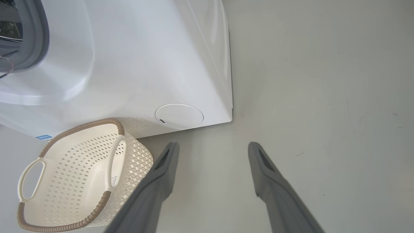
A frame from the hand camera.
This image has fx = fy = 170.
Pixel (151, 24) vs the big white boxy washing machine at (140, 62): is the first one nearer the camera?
Yes
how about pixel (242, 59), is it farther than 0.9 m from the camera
No
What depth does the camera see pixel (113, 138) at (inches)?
Approximately 17.9 in
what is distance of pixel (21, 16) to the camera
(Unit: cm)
Approximately 20.6 cm
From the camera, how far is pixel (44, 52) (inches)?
Approximately 10.0 in
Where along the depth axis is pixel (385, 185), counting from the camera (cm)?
Approximately 26.1 cm
